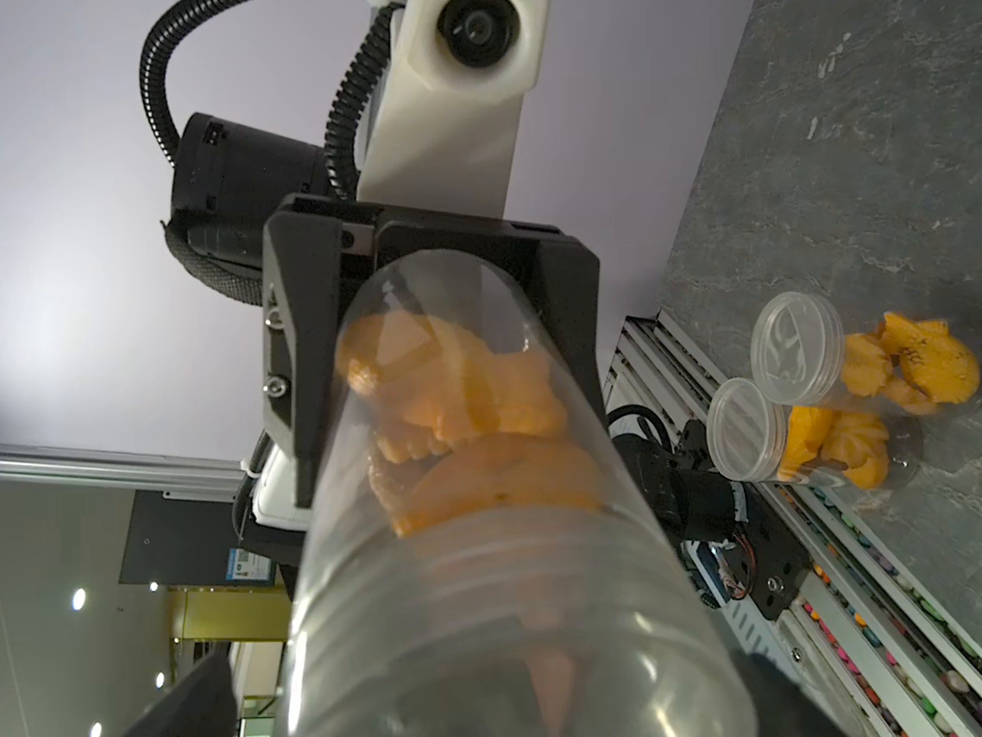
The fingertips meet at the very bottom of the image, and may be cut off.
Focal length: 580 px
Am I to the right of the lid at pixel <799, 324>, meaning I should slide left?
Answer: No.
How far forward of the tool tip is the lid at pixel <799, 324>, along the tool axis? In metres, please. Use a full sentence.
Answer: The remaining forward travel before the fingers are even with the lid at pixel <799, 324> is 0.255 metres.
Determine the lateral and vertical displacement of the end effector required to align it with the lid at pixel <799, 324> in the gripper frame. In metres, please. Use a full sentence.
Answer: In gripper coordinates, pointing the fingers straight at the lid at pixel <799, 324> calls for a shift of 0.187 metres right and 0.049 metres down.
